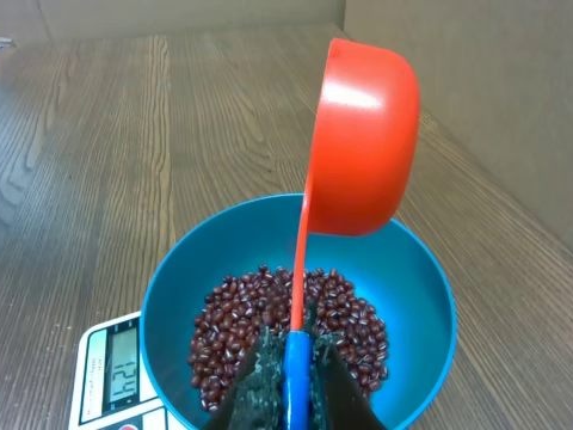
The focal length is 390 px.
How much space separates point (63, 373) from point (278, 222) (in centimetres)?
19.2

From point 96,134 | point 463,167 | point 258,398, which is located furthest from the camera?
point 96,134

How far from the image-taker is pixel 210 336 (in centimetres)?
24.5

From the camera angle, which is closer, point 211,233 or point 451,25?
point 211,233

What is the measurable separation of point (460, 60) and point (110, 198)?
45.3cm

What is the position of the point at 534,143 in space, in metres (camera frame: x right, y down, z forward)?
(0.259, -0.074, 0.389)

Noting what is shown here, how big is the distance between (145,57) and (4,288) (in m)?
0.530

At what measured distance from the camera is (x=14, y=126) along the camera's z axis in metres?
0.557

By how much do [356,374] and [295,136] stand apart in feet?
1.170

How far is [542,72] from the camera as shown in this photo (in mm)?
362

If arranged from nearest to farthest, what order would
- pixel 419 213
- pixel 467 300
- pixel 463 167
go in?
pixel 467 300 → pixel 419 213 → pixel 463 167

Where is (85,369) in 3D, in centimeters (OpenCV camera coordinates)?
(-13.9, 10.8, 27.6)

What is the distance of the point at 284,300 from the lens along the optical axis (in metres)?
0.267

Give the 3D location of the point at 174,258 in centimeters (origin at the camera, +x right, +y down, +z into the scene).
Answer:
(-6.7, 2.7, 24.0)

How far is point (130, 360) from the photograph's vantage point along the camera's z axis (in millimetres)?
277

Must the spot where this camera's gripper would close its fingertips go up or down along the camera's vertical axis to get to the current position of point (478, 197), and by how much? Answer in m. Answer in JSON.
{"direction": "up", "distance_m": 0.054}

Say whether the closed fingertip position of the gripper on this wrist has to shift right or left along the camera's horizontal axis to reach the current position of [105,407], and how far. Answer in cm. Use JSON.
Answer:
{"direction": "left", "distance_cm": 12.0}

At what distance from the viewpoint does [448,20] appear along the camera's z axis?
48.6 cm

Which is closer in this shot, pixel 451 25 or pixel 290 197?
pixel 290 197

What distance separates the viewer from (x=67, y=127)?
21.72 inches

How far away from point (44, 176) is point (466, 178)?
1.642 feet

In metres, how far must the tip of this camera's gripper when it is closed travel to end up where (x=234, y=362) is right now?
0.153

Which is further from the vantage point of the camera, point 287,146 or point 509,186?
point 287,146

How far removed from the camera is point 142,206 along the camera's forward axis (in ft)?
1.396

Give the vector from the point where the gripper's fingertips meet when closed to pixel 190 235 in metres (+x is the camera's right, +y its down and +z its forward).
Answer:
(-0.065, -0.021, 0.153)

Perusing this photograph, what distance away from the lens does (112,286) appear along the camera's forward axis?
13.67 inches

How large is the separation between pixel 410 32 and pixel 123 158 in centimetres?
45.1
